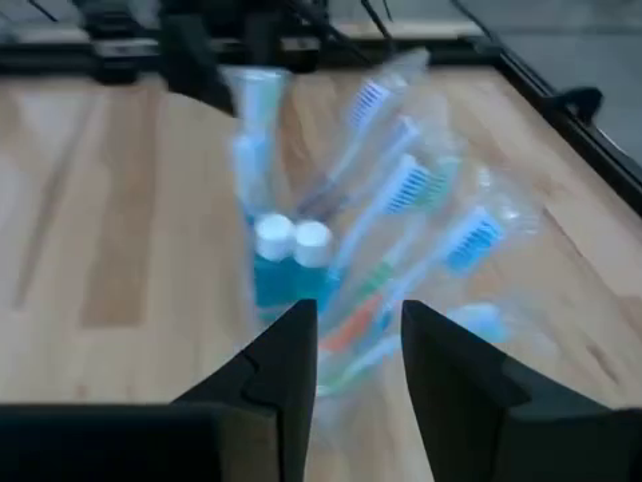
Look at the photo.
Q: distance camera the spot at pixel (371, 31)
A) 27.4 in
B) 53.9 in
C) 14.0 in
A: A
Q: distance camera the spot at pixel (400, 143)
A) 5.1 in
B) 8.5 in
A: B
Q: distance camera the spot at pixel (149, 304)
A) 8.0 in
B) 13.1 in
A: B
